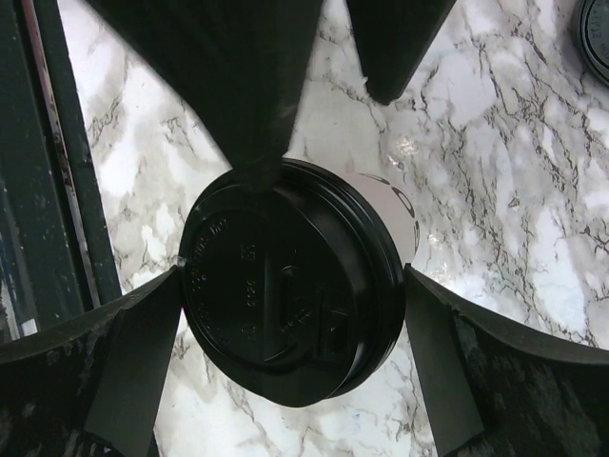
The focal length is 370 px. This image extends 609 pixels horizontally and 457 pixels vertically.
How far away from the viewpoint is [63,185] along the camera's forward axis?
28.4 cm

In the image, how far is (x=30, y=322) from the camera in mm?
296

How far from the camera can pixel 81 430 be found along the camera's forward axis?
0.264 ft

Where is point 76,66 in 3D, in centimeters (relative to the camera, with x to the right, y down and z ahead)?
(-16.8, -12.0, 26.9)

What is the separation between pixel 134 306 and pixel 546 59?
0.808 ft

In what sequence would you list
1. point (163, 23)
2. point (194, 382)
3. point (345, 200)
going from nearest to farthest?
point (163, 23) < point (345, 200) < point (194, 382)

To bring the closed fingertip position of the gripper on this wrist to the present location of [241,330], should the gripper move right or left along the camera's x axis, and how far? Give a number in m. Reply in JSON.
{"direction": "left", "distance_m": 0.018}

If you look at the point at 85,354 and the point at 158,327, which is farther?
the point at 158,327

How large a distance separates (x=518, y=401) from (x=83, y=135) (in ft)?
1.01

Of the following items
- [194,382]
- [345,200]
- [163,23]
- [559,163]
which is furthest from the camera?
[194,382]

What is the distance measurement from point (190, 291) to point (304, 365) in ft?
0.17

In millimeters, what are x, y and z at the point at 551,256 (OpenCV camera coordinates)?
(146, 16, 220)

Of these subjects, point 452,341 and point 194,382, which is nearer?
point 452,341

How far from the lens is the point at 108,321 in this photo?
0.09 m

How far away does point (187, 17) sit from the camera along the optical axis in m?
0.07

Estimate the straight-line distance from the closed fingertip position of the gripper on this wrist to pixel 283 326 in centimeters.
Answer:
2.6

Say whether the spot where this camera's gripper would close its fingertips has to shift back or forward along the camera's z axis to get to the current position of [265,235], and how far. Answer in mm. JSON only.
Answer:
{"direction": "back", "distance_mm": 26}

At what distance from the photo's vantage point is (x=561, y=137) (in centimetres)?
21.4

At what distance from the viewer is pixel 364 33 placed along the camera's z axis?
0.426 feet

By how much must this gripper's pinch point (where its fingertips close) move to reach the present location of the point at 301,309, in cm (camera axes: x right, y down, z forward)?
(0.4, 0.6, -2.7)

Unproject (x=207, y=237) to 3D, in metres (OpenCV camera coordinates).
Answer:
(-0.036, 0.003, 0.136)

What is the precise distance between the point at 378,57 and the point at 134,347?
0.404ft

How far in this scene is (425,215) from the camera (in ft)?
0.76

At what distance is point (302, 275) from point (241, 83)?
62 mm

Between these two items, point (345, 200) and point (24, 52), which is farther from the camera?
point (24, 52)

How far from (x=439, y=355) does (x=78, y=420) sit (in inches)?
3.62

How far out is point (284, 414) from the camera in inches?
10.29
